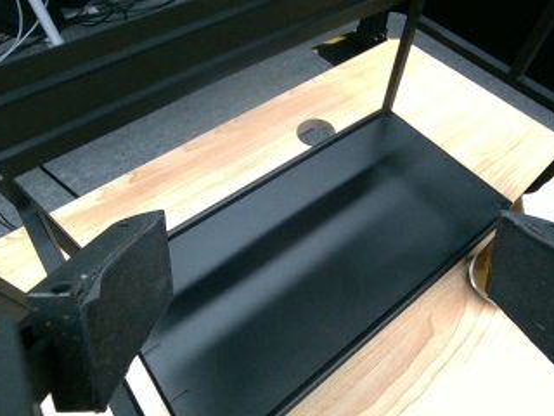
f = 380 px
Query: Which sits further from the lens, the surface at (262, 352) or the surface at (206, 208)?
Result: surface at (206, 208)
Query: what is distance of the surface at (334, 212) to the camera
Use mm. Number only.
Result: 382
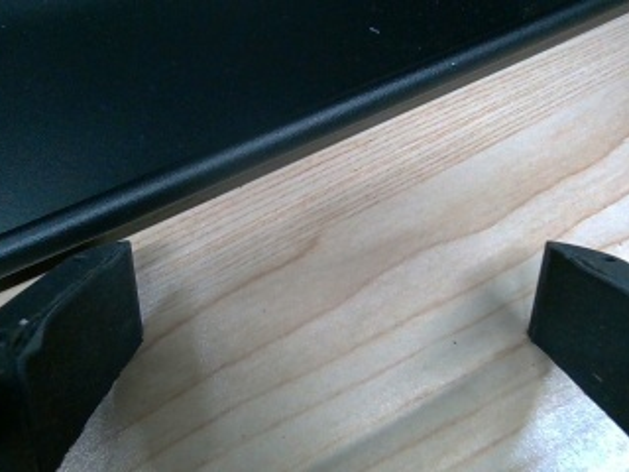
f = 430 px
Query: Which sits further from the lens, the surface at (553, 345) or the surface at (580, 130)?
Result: surface at (580, 130)
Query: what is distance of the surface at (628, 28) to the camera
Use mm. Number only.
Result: 166
